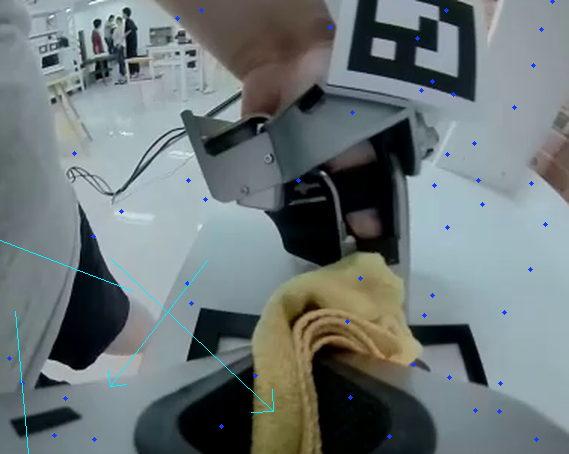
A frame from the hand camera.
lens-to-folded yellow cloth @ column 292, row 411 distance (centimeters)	7
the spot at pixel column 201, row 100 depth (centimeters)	289
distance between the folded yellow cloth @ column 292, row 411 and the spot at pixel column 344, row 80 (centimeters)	13
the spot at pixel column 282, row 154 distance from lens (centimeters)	10
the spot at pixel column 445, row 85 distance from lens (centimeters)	7
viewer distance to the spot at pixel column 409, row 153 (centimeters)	8
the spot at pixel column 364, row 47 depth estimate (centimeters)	7
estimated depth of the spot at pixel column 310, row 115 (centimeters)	8
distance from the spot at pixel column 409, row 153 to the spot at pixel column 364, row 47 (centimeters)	5
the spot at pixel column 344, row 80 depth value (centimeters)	8
